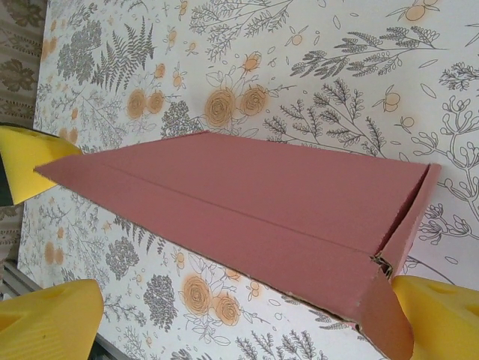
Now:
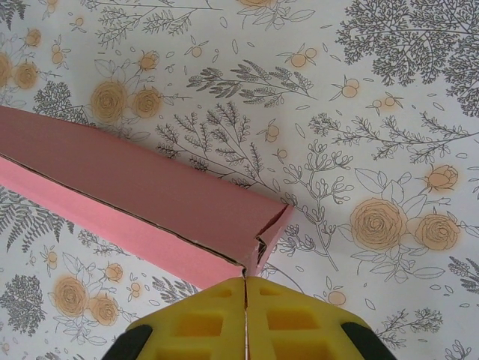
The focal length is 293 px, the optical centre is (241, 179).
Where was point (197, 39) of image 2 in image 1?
[296, 27]
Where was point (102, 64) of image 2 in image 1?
[212, 76]
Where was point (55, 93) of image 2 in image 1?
[177, 111]
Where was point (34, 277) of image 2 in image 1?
[167, 276]
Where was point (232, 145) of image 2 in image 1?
[345, 123]
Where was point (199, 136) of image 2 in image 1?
[307, 122]
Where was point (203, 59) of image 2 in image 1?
[304, 45]
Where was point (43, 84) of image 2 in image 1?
[167, 106]
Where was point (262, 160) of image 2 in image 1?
[382, 134]
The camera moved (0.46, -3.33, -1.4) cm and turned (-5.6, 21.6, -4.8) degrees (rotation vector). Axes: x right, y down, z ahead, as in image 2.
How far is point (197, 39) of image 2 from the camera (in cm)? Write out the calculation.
Same point in image 1: (296, 27)
Lens distortion: small
Corrected for the turn = (296, 27) rotated by (5.6, -21.6, 4.8) degrees = (199, -9)
Parallax in y = -9 - 39 = -48 px
Pixels from centre = -9 - 179 = -188 px
Depth = (focal length * move down - pixels from centre * move ahead) / parallax = (293 * (-3.33) - (-188) * (-1.4)) / (-48) = (-975.69 - 263.2) / (-48) = -1238.89 / (-48) = 25.8 cm
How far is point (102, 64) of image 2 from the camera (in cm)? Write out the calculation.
Same point in image 1: (212, 76)
Lens distortion: small
Corrected for the turn = (212, 76) rotated by (5.6, -21.6, 4.8) degrees = (98, 20)
Parallax in y = 20 - 64 = -44 px
Pixels from centre = 20 - 179 = -159 px
Depth = (focal length * move down - pixels from centre * move ahead) / parallax = (293 * (-3.33) - (-159) * (-1.4)) / (-44) = (-975.69 - 222.6) / (-44) = -1198.29 / (-44) = 27.2 cm
